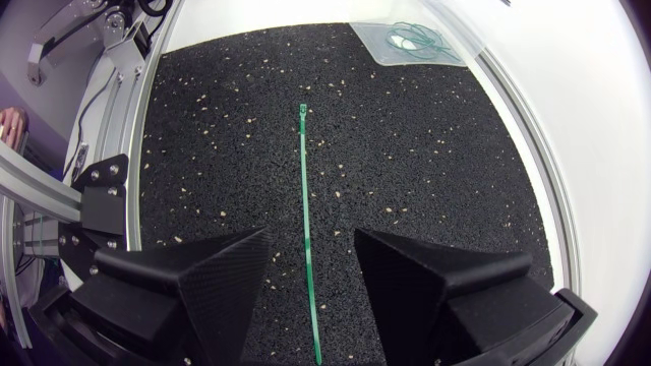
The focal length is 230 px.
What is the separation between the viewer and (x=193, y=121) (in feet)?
0.87

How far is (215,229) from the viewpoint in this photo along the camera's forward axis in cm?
21.9

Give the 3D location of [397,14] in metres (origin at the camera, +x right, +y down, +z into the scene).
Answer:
(0.160, -0.309, 0.359)

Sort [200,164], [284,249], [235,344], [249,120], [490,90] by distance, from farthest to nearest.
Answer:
1. [490,90]
2. [249,120]
3. [200,164]
4. [284,249]
5. [235,344]

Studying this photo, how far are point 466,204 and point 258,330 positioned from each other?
28.4 cm

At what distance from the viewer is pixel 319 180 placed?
24.9cm

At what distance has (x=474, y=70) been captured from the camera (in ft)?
1.30

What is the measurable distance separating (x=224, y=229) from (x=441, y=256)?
210mm

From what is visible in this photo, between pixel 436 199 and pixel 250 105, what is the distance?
260 mm

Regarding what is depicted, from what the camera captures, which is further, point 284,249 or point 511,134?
point 511,134

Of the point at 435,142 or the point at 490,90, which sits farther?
the point at 490,90

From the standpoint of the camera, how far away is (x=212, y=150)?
25.2 centimetres

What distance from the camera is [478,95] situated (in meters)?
0.34

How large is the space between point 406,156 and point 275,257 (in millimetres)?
192

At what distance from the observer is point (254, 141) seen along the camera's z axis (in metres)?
0.26

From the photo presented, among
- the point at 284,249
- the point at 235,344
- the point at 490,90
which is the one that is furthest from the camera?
the point at 490,90

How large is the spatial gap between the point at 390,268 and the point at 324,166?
0.599ft

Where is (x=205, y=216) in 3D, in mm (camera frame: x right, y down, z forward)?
(-117, 47, 223)

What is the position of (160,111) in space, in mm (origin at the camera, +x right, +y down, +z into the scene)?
(-223, -86, 268)

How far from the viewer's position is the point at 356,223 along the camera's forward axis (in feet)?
0.77

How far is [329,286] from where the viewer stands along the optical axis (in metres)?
0.21

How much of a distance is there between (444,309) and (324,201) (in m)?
0.20

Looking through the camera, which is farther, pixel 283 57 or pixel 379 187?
pixel 283 57
